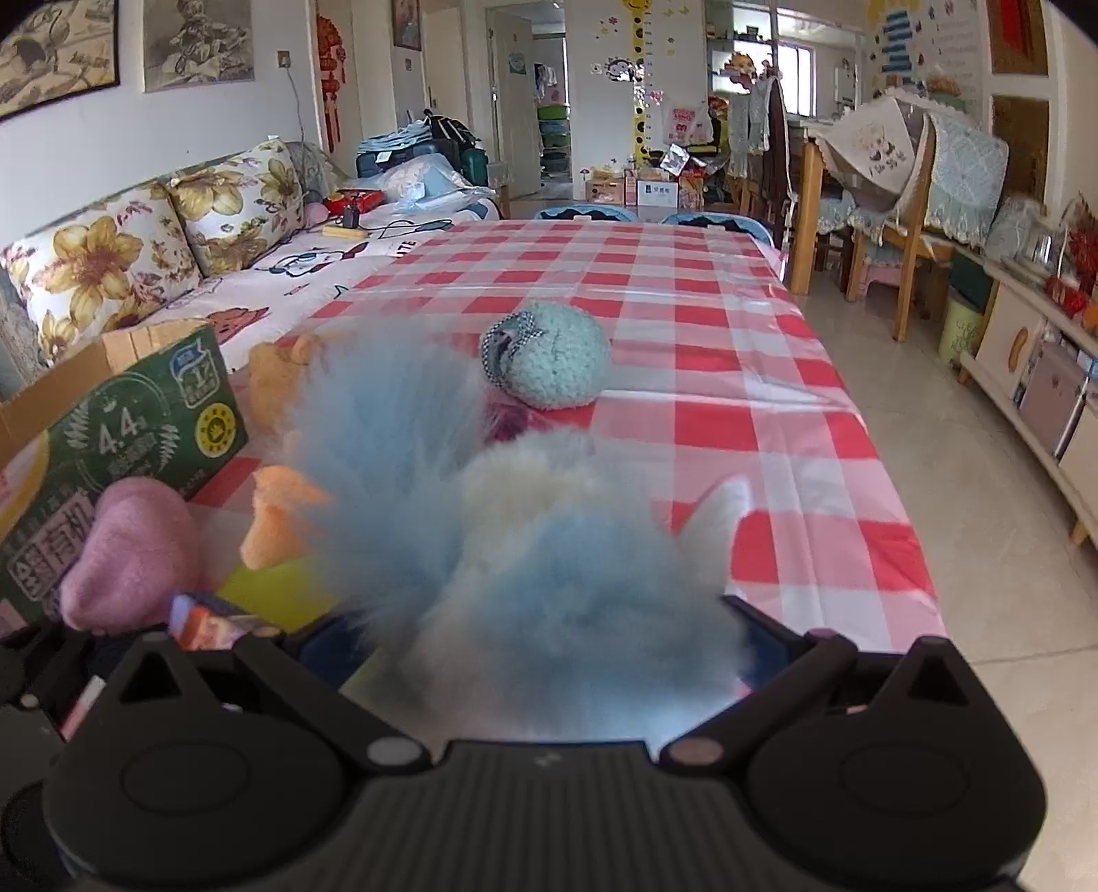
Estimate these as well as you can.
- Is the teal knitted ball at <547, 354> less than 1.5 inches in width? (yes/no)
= no
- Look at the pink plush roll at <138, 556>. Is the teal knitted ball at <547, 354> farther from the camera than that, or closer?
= farther
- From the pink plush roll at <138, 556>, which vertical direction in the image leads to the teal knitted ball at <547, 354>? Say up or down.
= up
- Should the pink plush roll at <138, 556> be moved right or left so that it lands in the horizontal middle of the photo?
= right
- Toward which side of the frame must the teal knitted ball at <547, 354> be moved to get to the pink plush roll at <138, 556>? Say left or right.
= left
